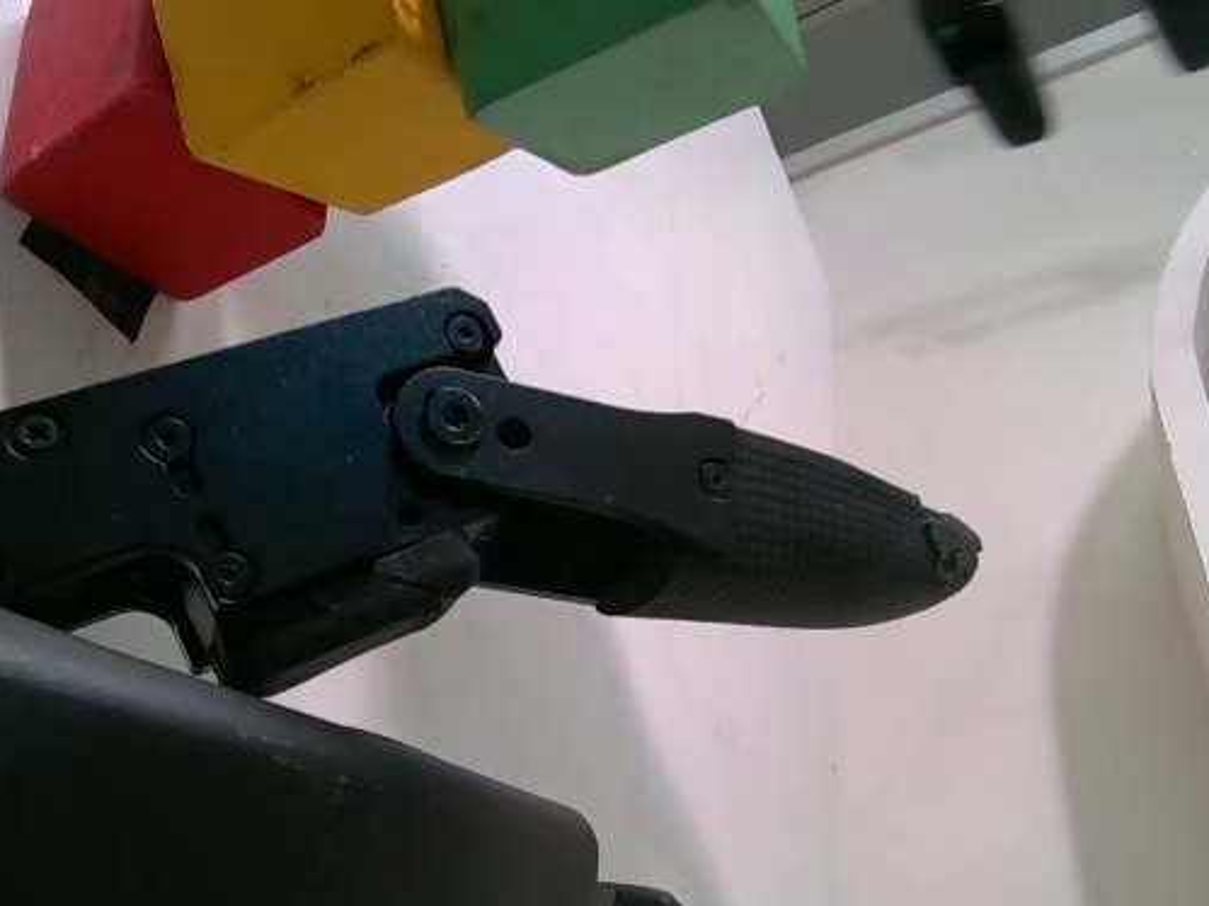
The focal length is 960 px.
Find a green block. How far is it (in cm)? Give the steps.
Pixel: (587, 83)
Endpoints: (463, 87), (783, 87)
Apparent size = 783 − 463 = 320 px
Actual size ≈ 5.6 cm
Depth = focal length × actual size / apparent size = 960 × 5.6 / 320 = 16.8 cm
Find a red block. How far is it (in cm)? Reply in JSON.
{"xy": [98, 168], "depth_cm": 18.2}
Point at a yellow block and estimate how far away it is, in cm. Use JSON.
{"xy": [323, 98], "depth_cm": 15.6}
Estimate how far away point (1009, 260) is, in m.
0.812
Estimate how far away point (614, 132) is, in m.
0.171
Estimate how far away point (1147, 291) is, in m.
0.756
